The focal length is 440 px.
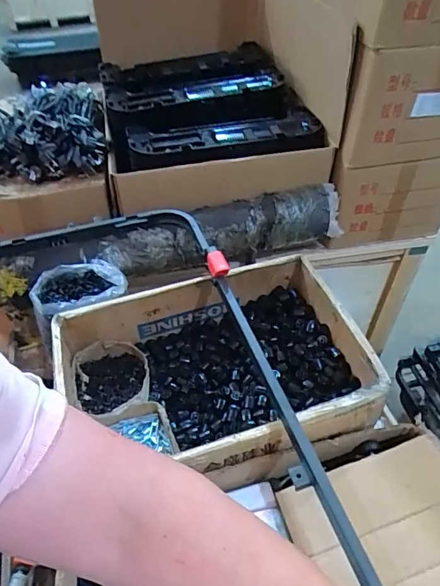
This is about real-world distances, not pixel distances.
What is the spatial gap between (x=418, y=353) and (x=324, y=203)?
71.6 cm

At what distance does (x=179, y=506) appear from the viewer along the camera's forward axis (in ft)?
0.958

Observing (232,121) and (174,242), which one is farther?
(232,121)

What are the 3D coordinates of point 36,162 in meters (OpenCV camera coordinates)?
(-0.422, -0.301, 1.011)

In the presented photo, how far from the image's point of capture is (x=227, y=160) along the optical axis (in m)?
1.004

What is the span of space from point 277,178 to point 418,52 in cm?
36.5

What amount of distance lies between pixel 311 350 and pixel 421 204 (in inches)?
22.04

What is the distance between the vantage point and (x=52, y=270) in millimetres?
922

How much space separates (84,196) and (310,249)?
2.194 ft

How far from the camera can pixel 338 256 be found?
1.232m

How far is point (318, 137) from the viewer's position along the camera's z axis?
3.471ft

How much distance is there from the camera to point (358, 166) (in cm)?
103.7

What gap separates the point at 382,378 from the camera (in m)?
0.705

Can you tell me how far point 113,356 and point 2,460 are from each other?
0.651 metres

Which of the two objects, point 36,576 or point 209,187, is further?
point 209,187

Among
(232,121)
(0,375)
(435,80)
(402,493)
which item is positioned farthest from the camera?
(232,121)

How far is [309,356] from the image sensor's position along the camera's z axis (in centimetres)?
84.7

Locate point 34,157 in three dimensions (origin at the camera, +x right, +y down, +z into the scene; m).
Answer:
(-0.428, -0.313, 1.012)

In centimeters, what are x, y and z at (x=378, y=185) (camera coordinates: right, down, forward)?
(38.8, -26.3, 107.3)

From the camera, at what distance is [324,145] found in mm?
1037

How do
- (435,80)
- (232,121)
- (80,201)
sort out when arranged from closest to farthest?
1. (435,80)
2. (232,121)
3. (80,201)

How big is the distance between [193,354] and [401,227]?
0.681m
